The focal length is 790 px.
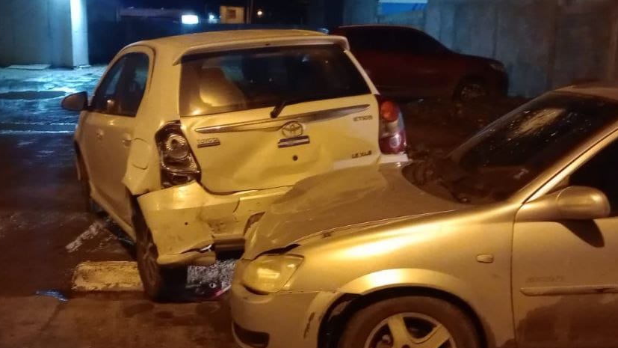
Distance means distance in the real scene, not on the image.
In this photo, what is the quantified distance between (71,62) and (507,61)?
16.8 m

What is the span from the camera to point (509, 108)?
1368 cm

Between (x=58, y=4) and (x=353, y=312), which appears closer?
(x=353, y=312)

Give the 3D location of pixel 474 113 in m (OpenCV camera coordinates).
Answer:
(2.70, -0.99, 12.90)

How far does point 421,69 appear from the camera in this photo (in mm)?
15392

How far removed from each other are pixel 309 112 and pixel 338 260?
71.3 inches

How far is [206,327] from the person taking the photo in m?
4.99

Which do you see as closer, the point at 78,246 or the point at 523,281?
the point at 523,281

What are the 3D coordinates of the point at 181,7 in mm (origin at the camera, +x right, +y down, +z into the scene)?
(-9950, -12906, 61369)

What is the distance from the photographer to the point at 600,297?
3.72 metres

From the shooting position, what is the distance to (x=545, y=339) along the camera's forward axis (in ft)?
12.4

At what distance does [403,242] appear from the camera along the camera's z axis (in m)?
3.62

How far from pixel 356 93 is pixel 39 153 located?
6.87 meters

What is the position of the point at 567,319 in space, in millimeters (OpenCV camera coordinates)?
(1233, 692, 3739)

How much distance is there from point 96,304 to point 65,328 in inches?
18.0

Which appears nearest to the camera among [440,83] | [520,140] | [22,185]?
[520,140]

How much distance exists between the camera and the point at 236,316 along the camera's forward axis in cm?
397

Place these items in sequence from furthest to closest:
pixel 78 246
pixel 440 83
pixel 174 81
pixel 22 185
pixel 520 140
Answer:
pixel 440 83 > pixel 22 185 > pixel 78 246 > pixel 174 81 > pixel 520 140

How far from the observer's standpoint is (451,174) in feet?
14.6

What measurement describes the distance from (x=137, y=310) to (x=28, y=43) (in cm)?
2542

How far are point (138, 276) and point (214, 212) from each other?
1090mm

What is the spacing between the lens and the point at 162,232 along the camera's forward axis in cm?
498
